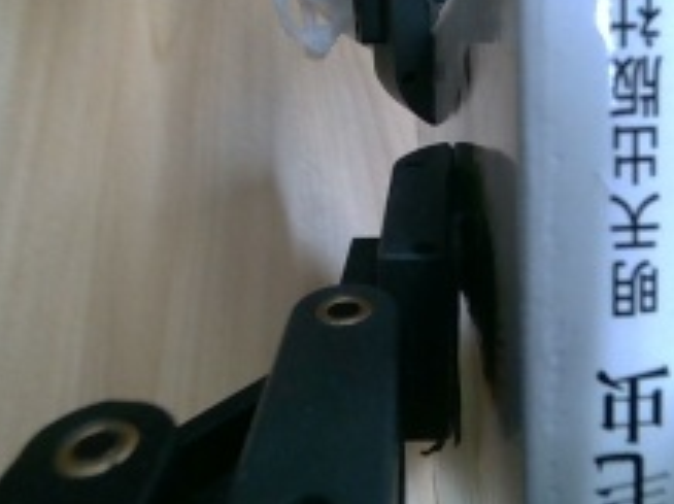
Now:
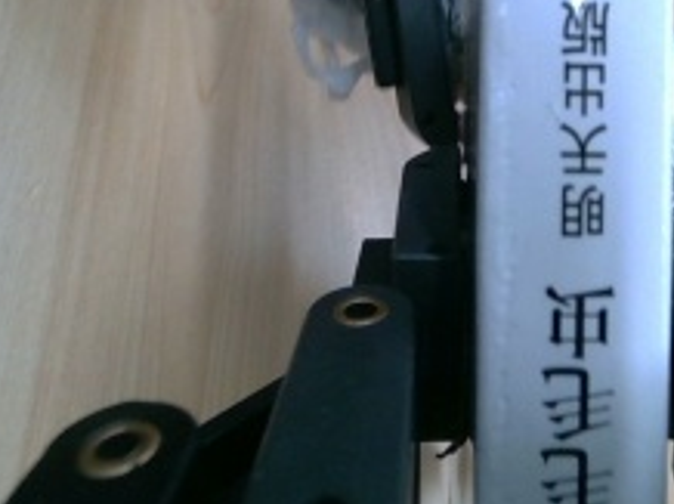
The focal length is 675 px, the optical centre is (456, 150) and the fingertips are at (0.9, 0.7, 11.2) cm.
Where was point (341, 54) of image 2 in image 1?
[321, 12]
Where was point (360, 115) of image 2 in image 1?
[334, 78]
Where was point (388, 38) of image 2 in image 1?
out of view
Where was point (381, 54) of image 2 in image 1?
[367, 12]
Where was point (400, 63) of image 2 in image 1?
[385, 22]
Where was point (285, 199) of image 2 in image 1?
[250, 170]
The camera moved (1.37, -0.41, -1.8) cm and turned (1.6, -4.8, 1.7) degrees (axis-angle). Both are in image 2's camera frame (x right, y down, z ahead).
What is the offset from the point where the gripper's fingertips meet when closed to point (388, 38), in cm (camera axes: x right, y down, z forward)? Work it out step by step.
In image 1: out of view, so can't triangulate
Estimated depth ~ 15.1 cm
Right of the camera = (x - centre x) * depth / focal length = (388 - 456) * 15.1 / 675 = -1.5 cm
Down from the camera = (y - centre y) * depth / focal length = (38 - 150) * 15.1 / 675 = -2.5 cm
From the fingertips = (right, down, depth) - fingertips = (-1.5, -2.5, 15.1) - (0.9, 0.7, 11.2) = (-2.4, -3.2, 3.9) cm
Between the fingers? no
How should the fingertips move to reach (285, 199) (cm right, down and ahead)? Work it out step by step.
In image 1: (250, 170)
Lens distortion: small
Corrected for the turn = (250, 170) rotated by (-1.6, 4.8, -1.7) degrees = (311, 193)
Shift in x = 311 - 285 = 26 px
Pixels from centre = 311 - 456 = -145 px
Depth = (focal length * move right - pixels from centre * move ahead) / shift = (675 * 1.37 - (-145) * (-1.8)) / 26 = (924.75 - 261) / 26 = 663.75 / 26 = 25.5 cm
Right of the camera = (x - centre x) * depth / focal length = (285 - 456) * 25.5 / 675 = -6.5 cm
Down from the camera = (y - centre y) * depth / focal length = (199 - 150) * 25.5 / 675 = 1.9 cm
From the fingertips = (right, down, depth) - fingertips = (-6.5, 1.9, 25.5) - (0.9, 0.7, 11.2) = (-7.4, 1.2, 14.3) cm
Between the fingers? no
